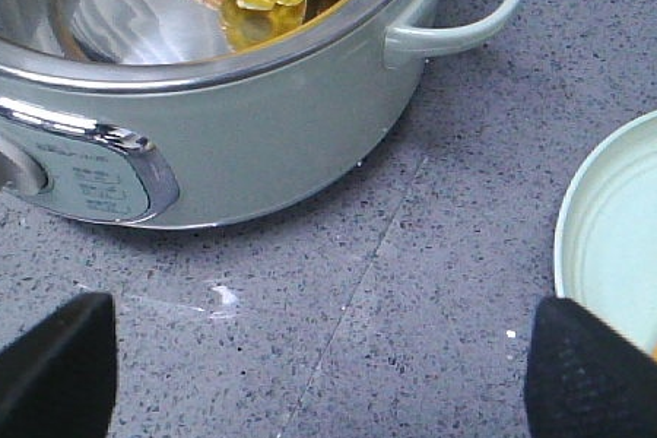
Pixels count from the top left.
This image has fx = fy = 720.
* **in-plane offset from the gripper's centerline to the cooker pot at <91, 83>:** Left 78 millimeters, up 12 millimeters
* **sensor-to-cooker pot at <91, 83> distance:** 237 millimeters
